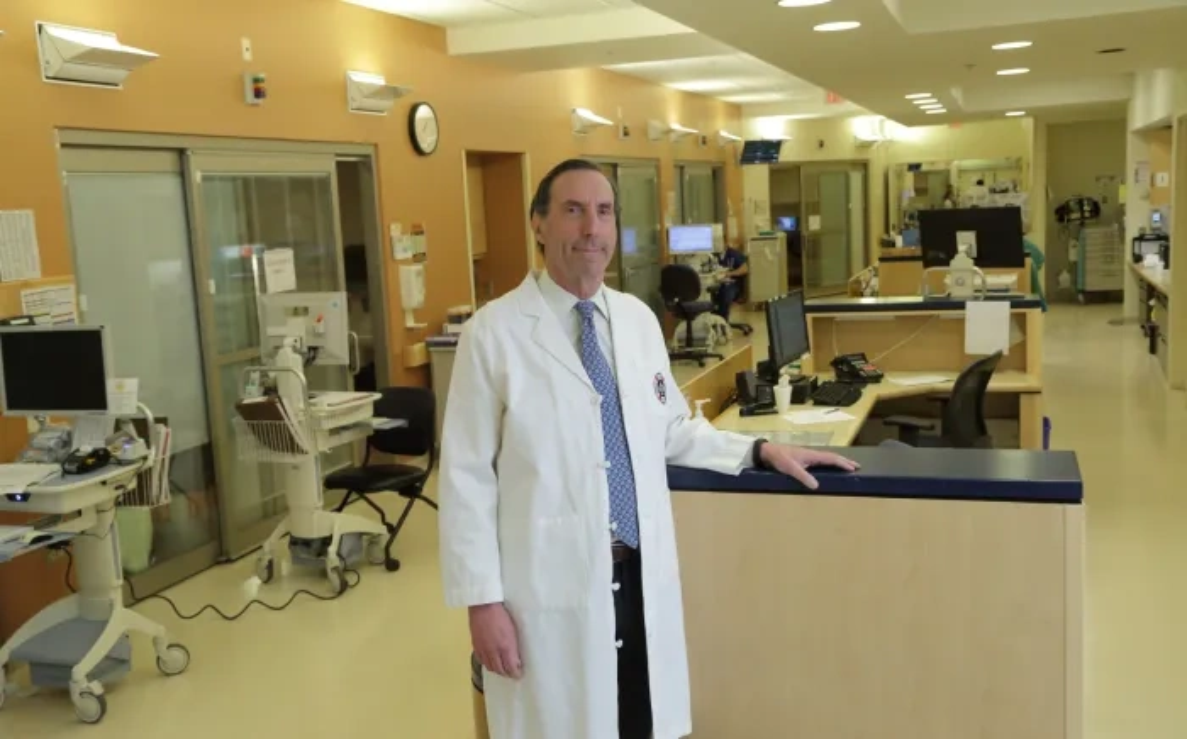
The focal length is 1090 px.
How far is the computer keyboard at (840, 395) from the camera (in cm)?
508.8
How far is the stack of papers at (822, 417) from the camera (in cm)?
475.8
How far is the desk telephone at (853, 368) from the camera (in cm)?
555.1
